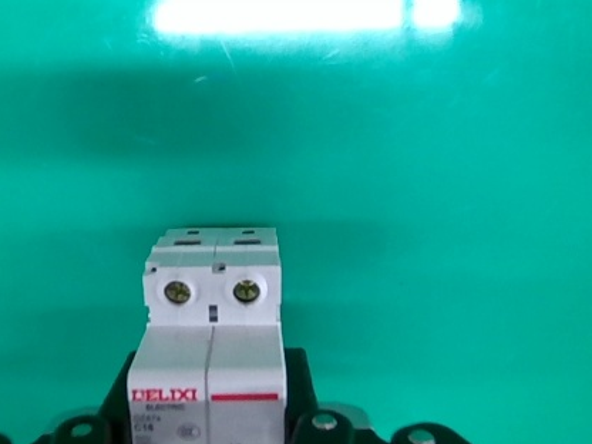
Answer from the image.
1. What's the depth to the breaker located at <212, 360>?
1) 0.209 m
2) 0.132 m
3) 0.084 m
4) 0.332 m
2
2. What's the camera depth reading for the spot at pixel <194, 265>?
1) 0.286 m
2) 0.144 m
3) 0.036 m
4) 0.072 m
2
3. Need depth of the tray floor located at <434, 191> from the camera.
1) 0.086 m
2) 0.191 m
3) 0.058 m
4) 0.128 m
2
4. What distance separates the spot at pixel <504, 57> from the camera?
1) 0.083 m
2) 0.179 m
2
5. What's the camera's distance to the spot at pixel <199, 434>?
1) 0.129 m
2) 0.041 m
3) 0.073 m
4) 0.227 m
1
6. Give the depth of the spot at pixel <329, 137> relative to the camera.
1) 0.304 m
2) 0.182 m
2
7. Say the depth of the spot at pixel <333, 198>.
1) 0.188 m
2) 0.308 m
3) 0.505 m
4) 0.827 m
1
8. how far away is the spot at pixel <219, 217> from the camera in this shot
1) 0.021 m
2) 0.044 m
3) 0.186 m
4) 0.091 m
3
